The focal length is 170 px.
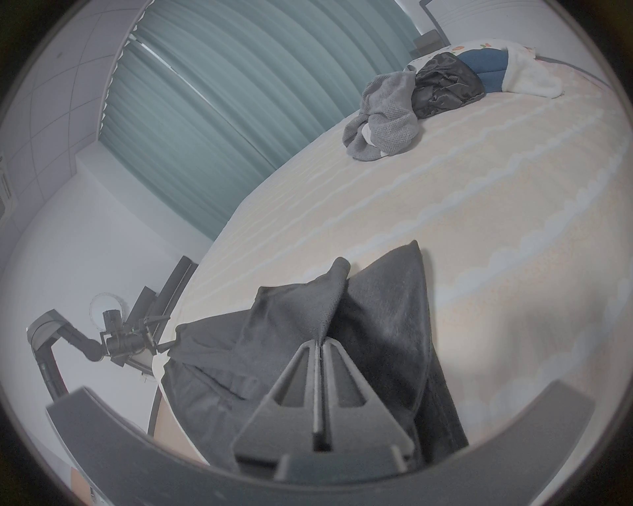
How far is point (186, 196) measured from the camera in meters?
1.834

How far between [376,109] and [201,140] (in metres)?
1.927

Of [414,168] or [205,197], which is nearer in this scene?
[414,168]

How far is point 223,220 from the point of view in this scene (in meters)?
2.120

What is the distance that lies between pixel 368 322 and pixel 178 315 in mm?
870

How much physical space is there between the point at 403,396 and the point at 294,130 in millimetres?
1672

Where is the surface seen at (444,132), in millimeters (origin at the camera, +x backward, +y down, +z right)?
(-194, -190, 202)

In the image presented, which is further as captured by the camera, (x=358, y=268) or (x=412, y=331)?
(x=358, y=268)

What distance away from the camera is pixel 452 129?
0.184 metres

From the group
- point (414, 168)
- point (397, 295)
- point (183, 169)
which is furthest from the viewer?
point (183, 169)

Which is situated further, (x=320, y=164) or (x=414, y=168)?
(x=320, y=164)

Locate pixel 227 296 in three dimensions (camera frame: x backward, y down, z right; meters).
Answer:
(-0.345, 0.096, -0.194)

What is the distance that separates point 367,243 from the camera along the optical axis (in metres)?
0.174

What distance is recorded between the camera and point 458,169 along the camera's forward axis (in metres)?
0.143

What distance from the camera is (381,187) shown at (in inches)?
8.45

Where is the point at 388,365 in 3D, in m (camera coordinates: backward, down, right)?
(-0.088, 0.069, 0.044)

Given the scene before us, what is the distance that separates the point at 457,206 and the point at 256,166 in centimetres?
180.0

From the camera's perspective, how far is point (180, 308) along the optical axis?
0.678m

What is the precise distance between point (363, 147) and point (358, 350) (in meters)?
0.343

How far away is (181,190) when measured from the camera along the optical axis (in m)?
1.754

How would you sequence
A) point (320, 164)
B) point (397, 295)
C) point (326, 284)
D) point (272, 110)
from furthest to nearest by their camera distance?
point (272, 110), point (320, 164), point (326, 284), point (397, 295)

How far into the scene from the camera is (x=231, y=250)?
1.896 ft

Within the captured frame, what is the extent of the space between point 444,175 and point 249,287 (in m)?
0.335
